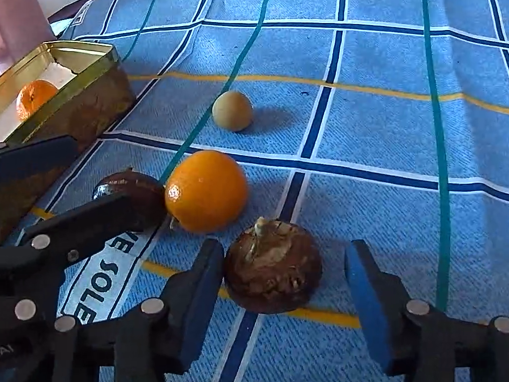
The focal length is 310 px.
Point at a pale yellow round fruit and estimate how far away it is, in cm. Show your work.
Pixel: (232, 110)
Opposite edges: (212, 107), (254, 115)
Apparent size = √((254 - 212)² + (115 - 107)²) = 43 px
Physical size ≈ 2.8 cm
Distance from the camera = focal length · physical size / apparent size = 310 · 2.8 / 43 = 20.2 cm
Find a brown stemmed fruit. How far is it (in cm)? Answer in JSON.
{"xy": [273, 272], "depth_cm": 10.2}
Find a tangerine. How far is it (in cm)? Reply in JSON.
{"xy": [35, 97], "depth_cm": 19.8}
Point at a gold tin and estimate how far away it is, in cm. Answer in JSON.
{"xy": [89, 104], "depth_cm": 19.3}
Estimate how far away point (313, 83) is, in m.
0.219
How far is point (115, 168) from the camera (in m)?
0.181
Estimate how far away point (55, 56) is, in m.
0.286
